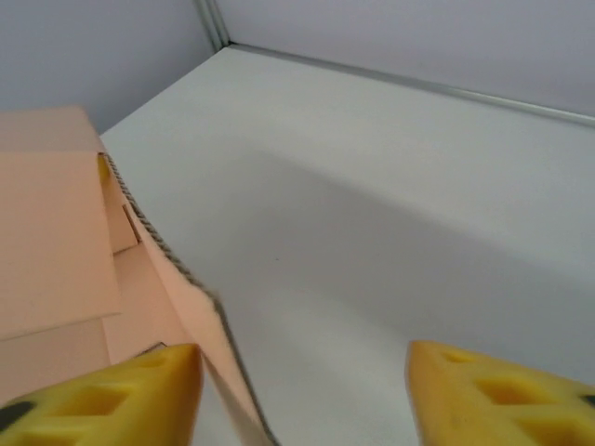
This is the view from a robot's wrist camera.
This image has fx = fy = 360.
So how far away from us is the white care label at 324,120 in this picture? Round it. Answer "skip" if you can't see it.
skip
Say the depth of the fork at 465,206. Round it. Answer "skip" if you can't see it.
skip
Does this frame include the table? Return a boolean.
True
